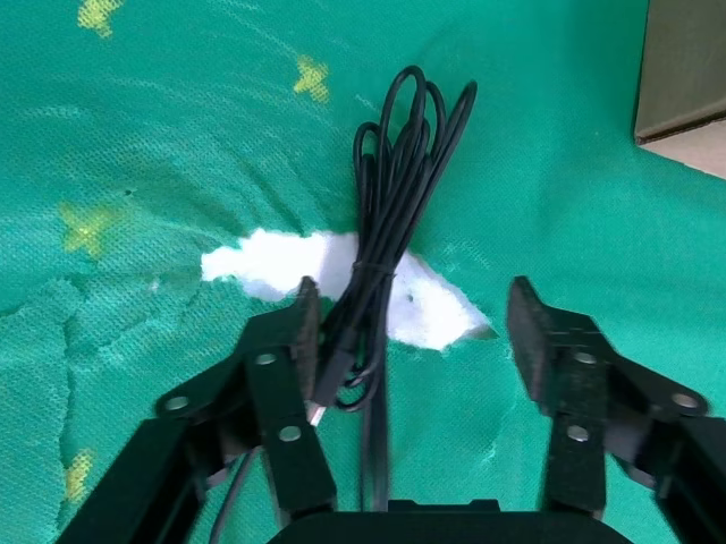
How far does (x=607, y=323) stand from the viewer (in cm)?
20.4

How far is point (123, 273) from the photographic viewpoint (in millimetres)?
153

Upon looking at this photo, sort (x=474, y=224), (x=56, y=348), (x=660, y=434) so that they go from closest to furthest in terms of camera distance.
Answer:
1. (x=660, y=434)
2. (x=56, y=348)
3. (x=474, y=224)

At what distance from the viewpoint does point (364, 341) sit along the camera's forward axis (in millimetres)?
163

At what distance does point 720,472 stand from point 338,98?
0.150 meters

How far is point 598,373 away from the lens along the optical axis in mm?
106

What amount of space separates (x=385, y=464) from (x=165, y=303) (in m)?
0.090

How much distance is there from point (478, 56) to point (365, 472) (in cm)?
16.0

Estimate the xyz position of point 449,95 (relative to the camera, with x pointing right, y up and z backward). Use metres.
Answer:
(0.033, 0.067, -0.187)

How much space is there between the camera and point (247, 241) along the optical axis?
163 mm

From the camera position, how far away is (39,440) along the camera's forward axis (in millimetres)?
145

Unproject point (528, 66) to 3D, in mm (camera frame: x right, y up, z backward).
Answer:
(67, 83, -197)

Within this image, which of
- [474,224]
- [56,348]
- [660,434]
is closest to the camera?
[660,434]

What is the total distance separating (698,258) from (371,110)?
16.6cm

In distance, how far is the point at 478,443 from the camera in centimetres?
18.6

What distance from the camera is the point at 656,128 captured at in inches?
7.86

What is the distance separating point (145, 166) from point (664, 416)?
15.4cm

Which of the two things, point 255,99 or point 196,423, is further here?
point 255,99

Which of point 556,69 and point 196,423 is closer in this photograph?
point 196,423

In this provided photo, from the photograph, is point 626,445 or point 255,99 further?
point 255,99

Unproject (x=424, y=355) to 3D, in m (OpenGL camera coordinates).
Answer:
(0.023, -0.031, -0.181)

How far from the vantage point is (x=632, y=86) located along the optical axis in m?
0.212

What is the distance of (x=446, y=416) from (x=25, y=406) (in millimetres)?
134
